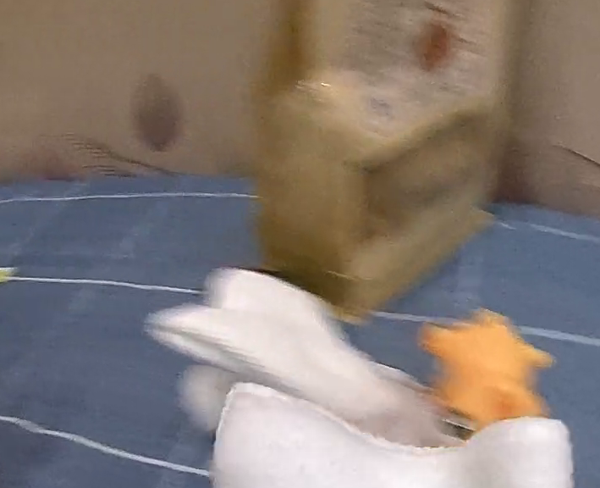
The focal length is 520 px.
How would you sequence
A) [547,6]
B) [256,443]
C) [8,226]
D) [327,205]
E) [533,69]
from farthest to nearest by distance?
[8,226], [533,69], [547,6], [327,205], [256,443]

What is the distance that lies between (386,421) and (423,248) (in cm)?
14.4

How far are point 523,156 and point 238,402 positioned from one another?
1.203ft

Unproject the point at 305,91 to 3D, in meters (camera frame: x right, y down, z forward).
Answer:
(0.001, -0.073, 0.241)

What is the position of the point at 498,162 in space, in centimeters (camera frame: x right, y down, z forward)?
(15.7, -7.2, 40.2)

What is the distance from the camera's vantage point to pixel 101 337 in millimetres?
301

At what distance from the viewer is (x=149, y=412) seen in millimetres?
248

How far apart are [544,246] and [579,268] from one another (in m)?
0.031

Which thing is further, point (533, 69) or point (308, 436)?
point (533, 69)

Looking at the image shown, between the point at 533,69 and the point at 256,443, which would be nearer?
the point at 256,443

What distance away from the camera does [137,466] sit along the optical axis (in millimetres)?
219

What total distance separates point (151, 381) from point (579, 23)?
0.370 m

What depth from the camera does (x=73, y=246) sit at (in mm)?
403

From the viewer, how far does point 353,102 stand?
0.804ft

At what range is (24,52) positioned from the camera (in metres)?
0.466

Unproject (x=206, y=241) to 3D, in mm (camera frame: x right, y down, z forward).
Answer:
(-68, -3, 381)

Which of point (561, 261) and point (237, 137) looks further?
point (237, 137)

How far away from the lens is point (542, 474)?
7.3cm

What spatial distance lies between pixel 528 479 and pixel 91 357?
26.9 centimetres

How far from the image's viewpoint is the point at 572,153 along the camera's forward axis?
37.8 cm

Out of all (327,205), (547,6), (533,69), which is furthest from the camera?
(533,69)

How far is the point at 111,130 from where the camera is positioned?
0.498 m

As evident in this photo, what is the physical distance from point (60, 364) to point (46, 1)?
14.16 inches
